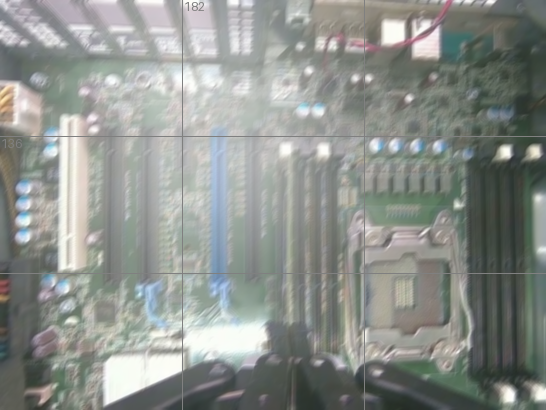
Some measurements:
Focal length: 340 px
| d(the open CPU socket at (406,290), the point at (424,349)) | 39mm |
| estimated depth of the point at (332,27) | 197mm |
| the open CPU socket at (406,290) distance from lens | 214mm |
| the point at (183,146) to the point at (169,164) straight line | 14mm |
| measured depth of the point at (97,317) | 199mm |
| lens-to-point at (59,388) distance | 196mm |
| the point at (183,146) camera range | 203mm |
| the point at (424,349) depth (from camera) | 212mm |
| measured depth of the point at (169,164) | 205mm |
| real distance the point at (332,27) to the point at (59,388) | 267mm |
